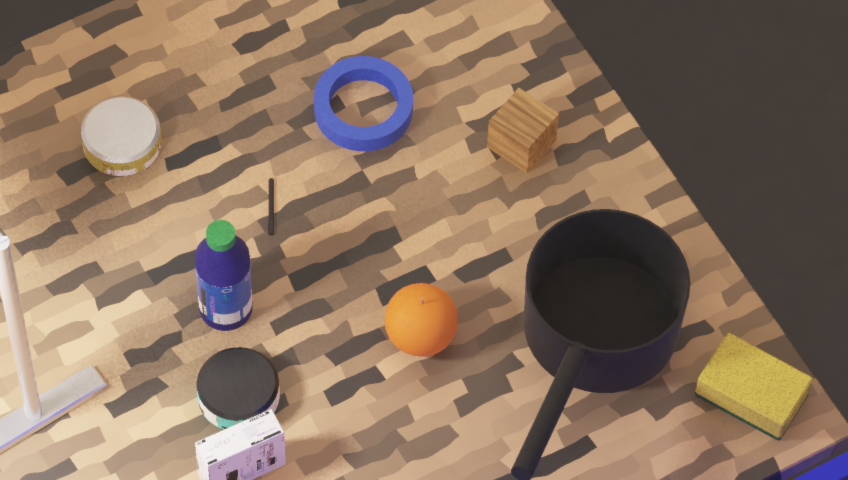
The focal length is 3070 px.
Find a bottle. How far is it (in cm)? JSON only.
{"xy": [223, 278], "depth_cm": 313.7}
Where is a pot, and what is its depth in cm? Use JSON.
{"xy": [599, 311], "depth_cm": 325.1}
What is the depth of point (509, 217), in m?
3.310
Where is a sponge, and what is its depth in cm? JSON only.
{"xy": [753, 386], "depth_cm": 317.1}
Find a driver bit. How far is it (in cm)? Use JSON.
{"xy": [271, 207], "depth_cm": 330.4}
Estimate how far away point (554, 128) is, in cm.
333.1
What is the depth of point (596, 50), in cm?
429.4
